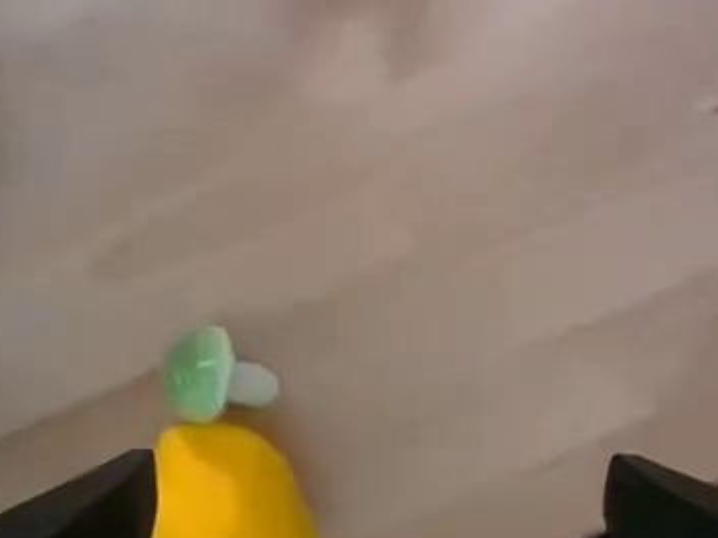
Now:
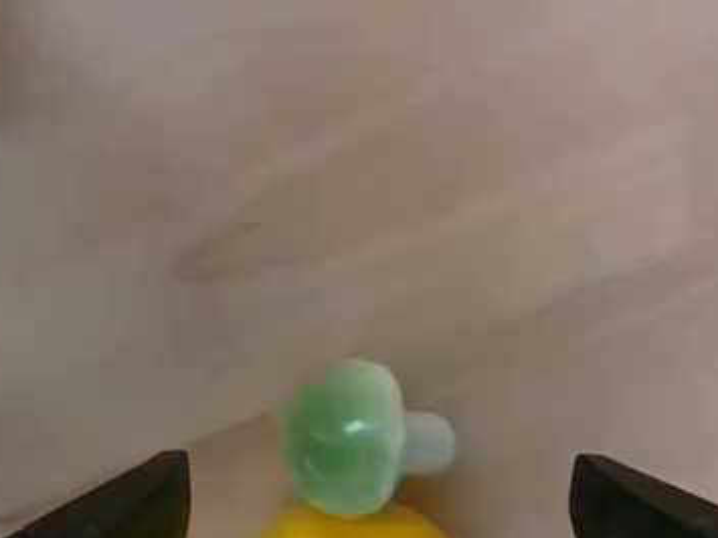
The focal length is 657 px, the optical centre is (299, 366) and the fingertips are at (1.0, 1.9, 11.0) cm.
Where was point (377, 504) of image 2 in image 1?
[219, 409]
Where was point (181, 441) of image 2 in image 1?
[94, 389]
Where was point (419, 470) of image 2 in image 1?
[250, 401]
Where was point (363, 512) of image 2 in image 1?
[208, 419]
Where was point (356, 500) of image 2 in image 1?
[206, 406]
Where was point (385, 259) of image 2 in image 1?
[228, 260]
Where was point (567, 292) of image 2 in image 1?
[344, 280]
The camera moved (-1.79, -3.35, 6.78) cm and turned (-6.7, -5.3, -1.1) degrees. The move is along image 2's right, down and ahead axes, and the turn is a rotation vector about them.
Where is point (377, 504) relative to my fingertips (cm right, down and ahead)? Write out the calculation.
In image 1: (219, 409)
Lens distortion: small
With the camera's turn undone = (219, 409) rotated by (6.7, 5.3, 1.1) degrees = (280, 331)
Disparity in y = 331 - 504 = -173 px
Pixels from centre = 331 - 366 = -35 px
Depth = (focal length × move down - pixels from centre × move ahead) / disparity = (657 × (-3.35) - (-35) × 6.78) / (-173) = (-2200.95 - (-237.3)) / (-173) = -1963.65 / (-173) = 11.4 cm
Right of the camera = (x - centre x) × depth / focal length = (377 - 299) × 11.4 / 657 = 1.4 cm
Down from the camera = (y - centre y) × depth / focal length = (504 - 366) × 11.4 / 657 = 2.4 cm
From the fingertips = (right, down, depth) - fingertips = (1.4, 2.4, 11.4) - (1.0, 1.9, 11.0) = (0.4, 0.5, 0.4) cm
If I closed now, would that point be between the fingertips? yes
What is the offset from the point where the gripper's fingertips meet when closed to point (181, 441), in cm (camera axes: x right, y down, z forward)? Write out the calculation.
In image 1: (94, 389)
Lens distortion: small
With the camera's turn undone = (94, 389) rotated by (6.7, 5.3, 1.1) degrees = (159, 309)
Disparity in y = 309 - 441 = -132 px
Pixels from centre = 309 - 366 = -57 px
Depth = (focal length × move down - pixels from centre × move ahead) / disparity = (657 × (-3.35) - (-57) × 6.78) / (-132) = (-2200.95 - (-386.46)) / (-132) = -1814.49 / (-132) = 13.7 cm
Right of the camera = (x - centre x) × depth / focal length = (181 - 299) × 13.7 / 657 = -2.5 cm
Down from the camera = (y - centre y) × depth / focal length = (441 - 366) × 13.7 / 657 = 1.6 cm
From the fingertips = (right, down, depth) - fingertips = (-2.5, 1.6, 13.7) - (1.0, 1.9, 11.0) = (-3.5, -0.3, 2.7) cm
If I closed now, would that point be between the fingertips? no
